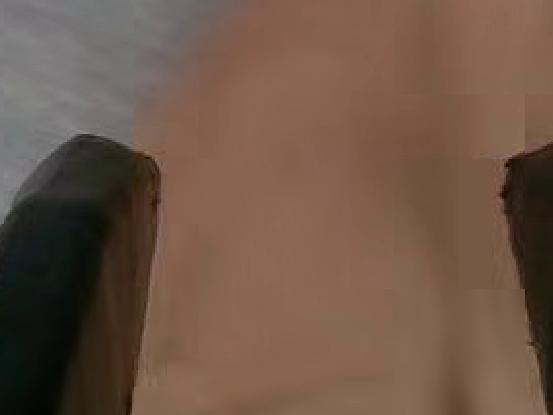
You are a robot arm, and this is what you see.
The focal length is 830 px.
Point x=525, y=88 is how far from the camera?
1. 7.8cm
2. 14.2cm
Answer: 2
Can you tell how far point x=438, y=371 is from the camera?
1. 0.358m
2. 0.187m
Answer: 2
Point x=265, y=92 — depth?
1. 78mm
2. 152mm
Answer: 2
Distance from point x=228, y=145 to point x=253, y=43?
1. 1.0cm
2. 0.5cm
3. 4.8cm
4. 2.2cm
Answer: 4
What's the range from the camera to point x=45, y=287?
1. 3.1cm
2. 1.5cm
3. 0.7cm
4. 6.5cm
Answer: 4
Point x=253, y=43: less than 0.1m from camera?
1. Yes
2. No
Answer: 2
